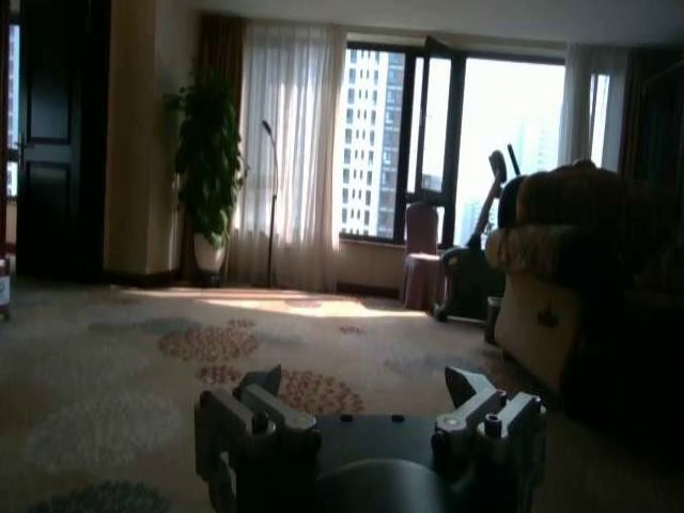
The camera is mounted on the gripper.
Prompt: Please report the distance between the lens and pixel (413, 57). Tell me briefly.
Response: The estimated depth of pixel (413, 57) from the camera is 410.2 cm.

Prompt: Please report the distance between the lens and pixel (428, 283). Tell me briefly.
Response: The estimated depth of pixel (428, 283) from the camera is 348.9 cm.

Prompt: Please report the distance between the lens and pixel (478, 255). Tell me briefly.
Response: The estimated depth of pixel (478, 255) from the camera is 316.7 cm.

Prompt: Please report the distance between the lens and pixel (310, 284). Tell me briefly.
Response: The estimated depth of pixel (310, 284) from the camera is 401.4 cm.

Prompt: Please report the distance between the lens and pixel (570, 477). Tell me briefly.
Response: The estimated depth of pixel (570, 477) from the camera is 113.9 cm.

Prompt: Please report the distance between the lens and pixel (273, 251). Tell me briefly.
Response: The estimated depth of pixel (273, 251) from the camera is 405.7 cm.

